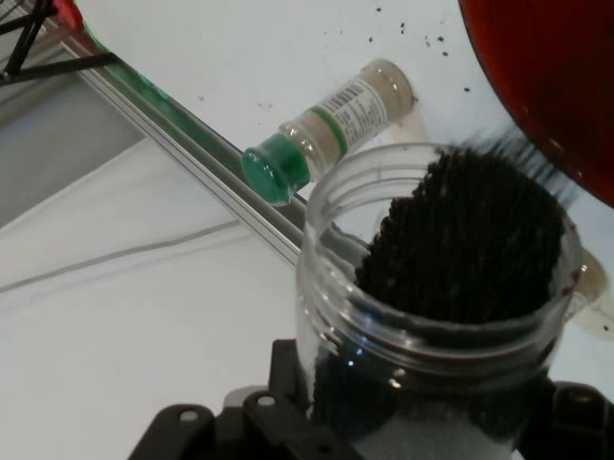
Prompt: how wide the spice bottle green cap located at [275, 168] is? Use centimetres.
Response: Around 3.5 centimetres

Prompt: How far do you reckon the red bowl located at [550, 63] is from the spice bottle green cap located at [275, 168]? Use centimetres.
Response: Around 15.4 centimetres

